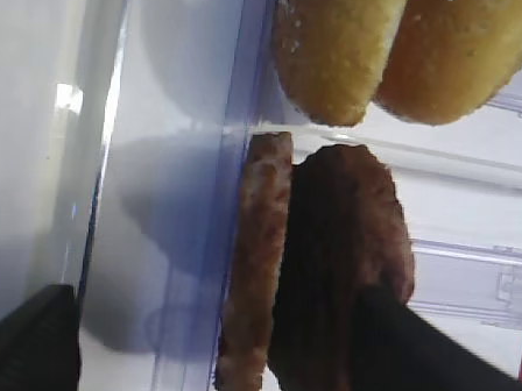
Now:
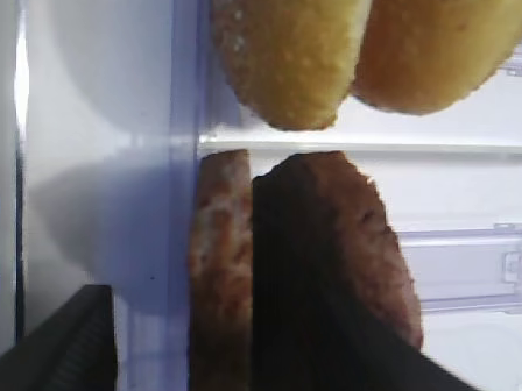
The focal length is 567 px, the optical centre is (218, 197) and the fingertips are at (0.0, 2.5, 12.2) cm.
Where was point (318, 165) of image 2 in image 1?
[346, 152]
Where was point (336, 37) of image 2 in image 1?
[370, 46]
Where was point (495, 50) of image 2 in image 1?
[496, 76]
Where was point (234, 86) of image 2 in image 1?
[285, 83]
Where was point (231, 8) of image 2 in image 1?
[292, 19]
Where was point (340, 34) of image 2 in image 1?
[374, 43]
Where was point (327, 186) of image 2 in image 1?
[352, 166]
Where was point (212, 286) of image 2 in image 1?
[257, 216]
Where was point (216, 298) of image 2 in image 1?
[259, 226]
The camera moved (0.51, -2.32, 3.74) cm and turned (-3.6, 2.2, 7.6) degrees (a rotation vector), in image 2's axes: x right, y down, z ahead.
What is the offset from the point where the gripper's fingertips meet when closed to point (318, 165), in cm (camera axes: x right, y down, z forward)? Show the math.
Match in image 1: (346, 152)
Lens distortion: small
Corrected for the turn = (346, 152) rotated by (3.6, -2.2, -7.6) degrees = (315, 101)
Disparity in y = 101 − 165 = -64 px
Pixels from centre = 101 − 197 = -96 px
Depth = (focal length × move down − pixels from centre × move ahead) ÷ disparity = (567 × (-2.32) − (-96) × 3.74) ÷ (-64) = (-1315.44 − (-359.04)) ÷ (-64) = -956.4 ÷ (-64) = 14.9 cm
Right of the camera = (x − centre x) × depth ÷ focal length = (318 − 218) × 14.9 ÷ 567 = 2.6 cm
Down from the camera = (y − centre y) × depth ÷ focal length = (165 − 197) × 14.9 ÷ 567 = -0.8 cm
Offset = (right, down, depth) − fingertips = (2.6, -0.8, 14.9) − (0.0, 2.5, 12.2) = (2.6, -3.3, 2.7) cm
Between the fingers? no
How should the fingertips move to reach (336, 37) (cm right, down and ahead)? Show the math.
Match in image 1: (370, 46)
Lens distortion: small
Corrected for the turn = (370, 46) rotated by (3.6, -2.2, -7.6) degrees = (326, -9)
Disparity in y = -9 − 37 = -46 px
Pixels from centre = -9 − 197 = -206 px
Depth = (focal length × move down − pixels from centre × move ahead) ÷ disparity = (567 × (-2.32) − (-206) × 3.74) ÷ (-46) = (-1315.44 − (-770.44)) ÷ (-46) = -545 ÷ (-46) = 11.8 cm
Right of the camera = (x − centre x) × depth ÷ focal length = (336 − 218) × 11.8 ÷ 567 = 2.5 cm
Down from the camera = (y − centre y) × depth ÷ focal length = (37 − 197) × 11.8 ÷ 567 = -3.3 cm
Offset = (right, down, depth) − fingertips = (2.5, -3.3, 11.8) − (0.0, 2.5, 12.2) = (2.5, -5.8, -0.4) cm
Between the fingers? no
